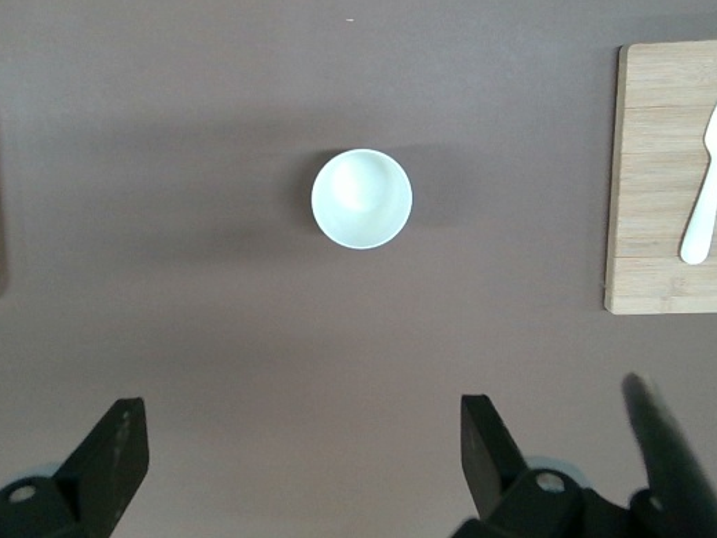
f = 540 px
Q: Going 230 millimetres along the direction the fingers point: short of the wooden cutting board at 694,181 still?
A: Yes.
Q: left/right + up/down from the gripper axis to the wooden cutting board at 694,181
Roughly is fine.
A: Right 32 centimetres / up 5 centimetres.
